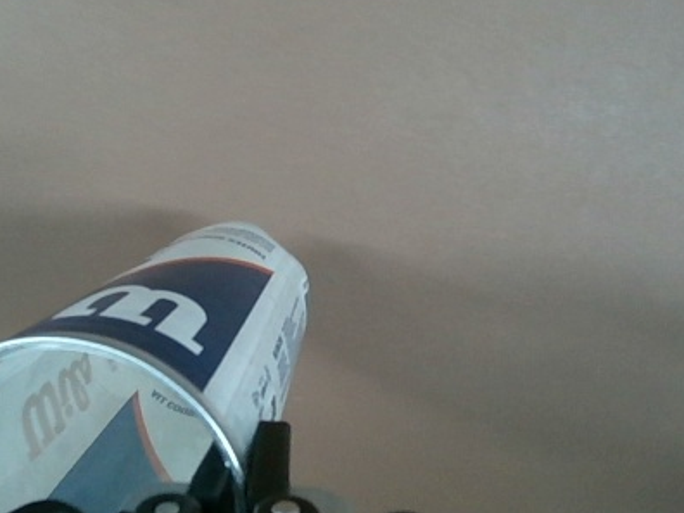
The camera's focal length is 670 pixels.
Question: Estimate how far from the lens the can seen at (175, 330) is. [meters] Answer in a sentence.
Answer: Looking through the camera, the can seen at (175, 330) is about 0.150 m away.

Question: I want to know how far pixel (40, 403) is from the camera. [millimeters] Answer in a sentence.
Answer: From the lens, pixel (40, 403) is about 178 mm away.

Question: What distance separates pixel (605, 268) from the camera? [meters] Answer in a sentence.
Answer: Along the camera's viewing axis, pixel (605, 268) is 0.434 m out.

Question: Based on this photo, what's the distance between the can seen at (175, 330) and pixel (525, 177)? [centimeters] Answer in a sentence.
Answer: The Euclidean distance from the can seen at (175, 330) to pixel (525, 177) measures 31.3 cm.

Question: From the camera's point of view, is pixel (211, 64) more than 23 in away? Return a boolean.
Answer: False

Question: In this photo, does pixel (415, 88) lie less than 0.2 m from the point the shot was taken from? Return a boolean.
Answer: False

